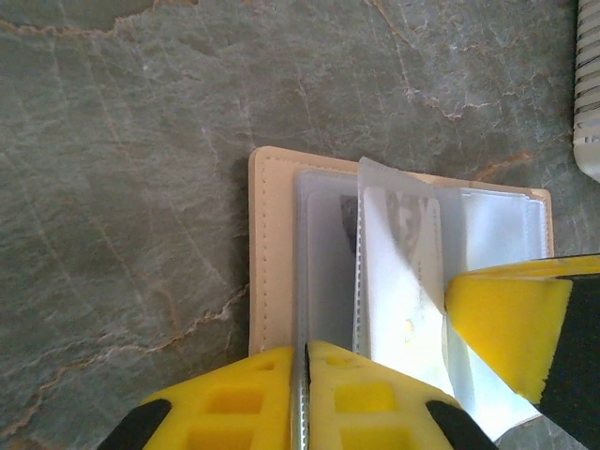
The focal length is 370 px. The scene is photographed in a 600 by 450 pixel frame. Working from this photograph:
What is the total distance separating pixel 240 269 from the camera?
10.2 cm

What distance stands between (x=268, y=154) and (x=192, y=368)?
0.060m

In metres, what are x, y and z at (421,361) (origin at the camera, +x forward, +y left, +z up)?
(0.112, -0.038, -0.041)

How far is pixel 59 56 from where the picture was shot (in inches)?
3.27

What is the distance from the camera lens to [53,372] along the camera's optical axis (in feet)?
0.257

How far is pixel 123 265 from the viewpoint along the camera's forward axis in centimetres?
8.7

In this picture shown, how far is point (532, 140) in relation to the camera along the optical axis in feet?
0.622

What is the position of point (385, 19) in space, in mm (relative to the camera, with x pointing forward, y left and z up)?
(139, -34, 79)

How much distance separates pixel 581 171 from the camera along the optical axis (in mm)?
215

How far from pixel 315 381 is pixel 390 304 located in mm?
42

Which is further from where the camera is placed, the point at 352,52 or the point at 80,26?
the point at 352,52

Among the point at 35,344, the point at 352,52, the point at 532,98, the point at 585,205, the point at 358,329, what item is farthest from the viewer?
the point at 585,205

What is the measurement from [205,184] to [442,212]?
8.5 cm

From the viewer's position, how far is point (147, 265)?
9.0 centimetres

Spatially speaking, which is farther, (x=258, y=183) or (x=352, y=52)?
(x=352, y=52)

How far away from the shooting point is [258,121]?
10.8 cm

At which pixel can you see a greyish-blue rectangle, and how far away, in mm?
(323,272), 111 mm

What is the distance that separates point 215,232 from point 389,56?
0.096 m
